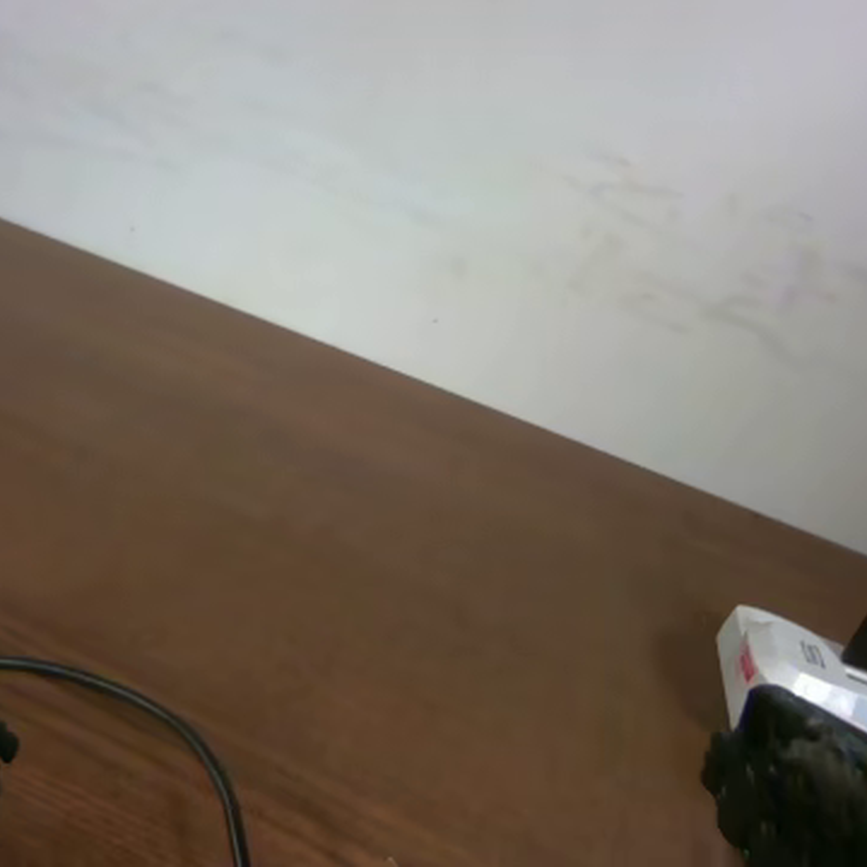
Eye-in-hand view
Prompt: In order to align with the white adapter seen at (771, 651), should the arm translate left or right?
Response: right

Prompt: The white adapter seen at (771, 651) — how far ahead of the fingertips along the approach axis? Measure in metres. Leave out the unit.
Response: 0.206

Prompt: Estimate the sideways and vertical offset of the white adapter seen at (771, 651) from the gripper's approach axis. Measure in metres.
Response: right: 0.181, then down: 0.163

